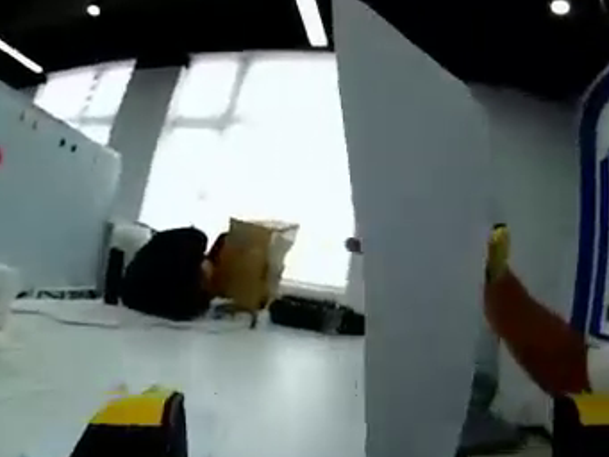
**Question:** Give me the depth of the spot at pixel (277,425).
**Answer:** 0.58 metres.

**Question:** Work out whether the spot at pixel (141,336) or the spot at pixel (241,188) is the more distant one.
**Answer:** The spot at pixel (241,188).

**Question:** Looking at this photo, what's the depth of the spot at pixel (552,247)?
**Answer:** 1.98 metres.

